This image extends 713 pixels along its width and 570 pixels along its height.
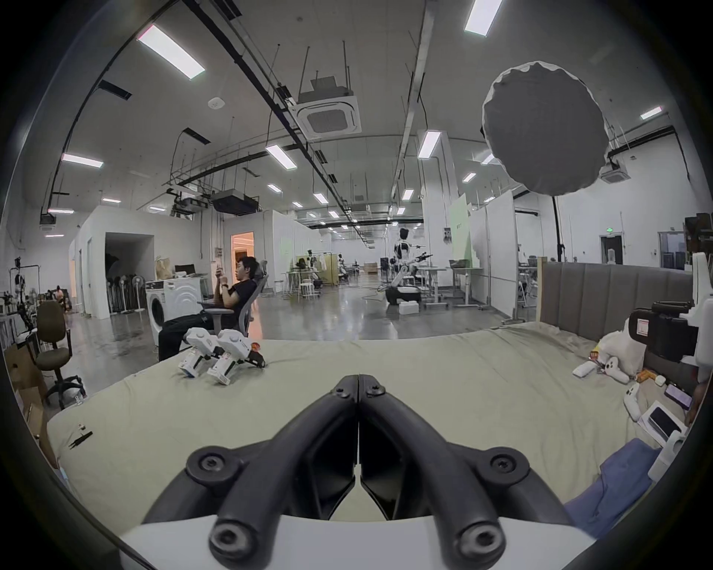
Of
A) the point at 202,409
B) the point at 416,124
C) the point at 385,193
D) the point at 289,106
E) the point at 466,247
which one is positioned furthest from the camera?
the point at 385,193

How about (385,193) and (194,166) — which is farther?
(385,193)

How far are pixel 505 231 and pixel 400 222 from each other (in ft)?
15.306

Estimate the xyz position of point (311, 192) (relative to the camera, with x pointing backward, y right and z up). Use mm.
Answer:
(-7195, -1676, 3455)

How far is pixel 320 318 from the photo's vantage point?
11.692 feet

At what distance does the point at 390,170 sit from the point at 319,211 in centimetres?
299.7

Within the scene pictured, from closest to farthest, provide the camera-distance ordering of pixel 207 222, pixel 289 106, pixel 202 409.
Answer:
1. pixel 202 409
2. pixel 289 106
3. pixel 207 222

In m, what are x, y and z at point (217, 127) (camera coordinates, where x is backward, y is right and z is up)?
(-3.538, -3.562, 4.041)

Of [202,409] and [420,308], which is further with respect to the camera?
[420,308]

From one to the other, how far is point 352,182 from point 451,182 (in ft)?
11.871

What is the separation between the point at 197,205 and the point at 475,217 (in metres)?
7.959

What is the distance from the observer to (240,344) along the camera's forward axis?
2.183 feet

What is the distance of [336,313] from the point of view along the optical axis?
384.1cm

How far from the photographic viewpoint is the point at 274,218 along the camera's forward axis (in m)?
6.413

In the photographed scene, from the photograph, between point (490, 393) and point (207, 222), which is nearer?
point (490, 393)

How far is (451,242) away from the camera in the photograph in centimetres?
534.6

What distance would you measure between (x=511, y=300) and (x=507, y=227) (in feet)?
3.226

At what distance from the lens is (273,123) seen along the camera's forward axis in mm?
3639

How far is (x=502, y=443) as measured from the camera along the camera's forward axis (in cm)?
28.1

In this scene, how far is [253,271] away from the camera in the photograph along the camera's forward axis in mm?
1704

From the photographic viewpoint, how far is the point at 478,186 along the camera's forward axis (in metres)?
5.942

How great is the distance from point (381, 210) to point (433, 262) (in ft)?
10.563

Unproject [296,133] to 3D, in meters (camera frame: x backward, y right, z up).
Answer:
(-3.609, -1.283, 3.260)
